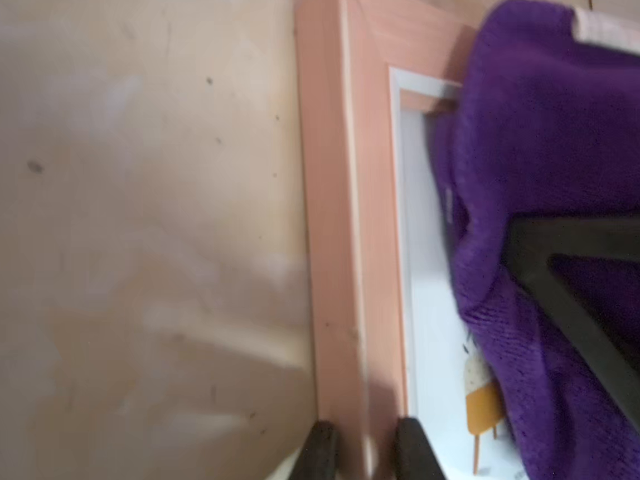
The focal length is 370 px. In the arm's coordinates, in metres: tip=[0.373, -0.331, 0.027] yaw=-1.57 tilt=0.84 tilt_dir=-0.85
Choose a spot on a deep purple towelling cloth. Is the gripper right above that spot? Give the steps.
Deep purple towelling cloth: at (563, 136)
Where the gripper would land: (358, 438)
Offset right in the picture ≈ 0.047 m
Offset up in the picture ≈ 0.074 m
Picture right, in the arm's axes = (cos(yaw), sin(yaw)) = (cos(-1.57), sin(-1.57)) = (0.001, -1.000)
Picture up, in the arm's axes = (-sin(yaw), cos(yaw)) = (1.000, 0.001)
Move = offset right × picture right + offset up × picture up = 0.047 × (0.001, -1.000) + 0.074 × (1.000, 0.001) = (0.074, -0.047) m
New position = tip + move = (0.373, -0.331) + (0.074, -0.047) = (0.447, -0.378) m
Distance to move = √(0.074² + (-0.047)²) = 0.088 m
Lined up (within 0.02 m)? 0.088 ≥ 0.02, so no
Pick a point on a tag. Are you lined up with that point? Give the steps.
Tag: at (600, 29)
Where the gripper would land: (358, 438)
Offset right in the picture ≈ 0.053 m
Offset up in the picture ≈ 0.101 m
Picture right, in the arm's axes = (cos(yaw), sin(yaw)) = (cos(-1.57), sin(-1.57)) = (0.001, -1.000)
Picture up, in the arm's axes = (-sin(yaw), cos(yaw)) = (1.000, 0.001)
Move = offset right × picture right + offset up × picture up = 0.053 × (0.001, -1.000) + 0.101 × (1.000, 0.001) = (0.101, -0.053) m
New position = tip + move = (0.373, -0.331) + (0.101, -0.053) = (0.474, -0.384) m
Distance to move = √(0.101² + (-0.053)²) = 0.114 m
Lined up (within 0.02 m)? 0.114 ≥ 0.02, so no
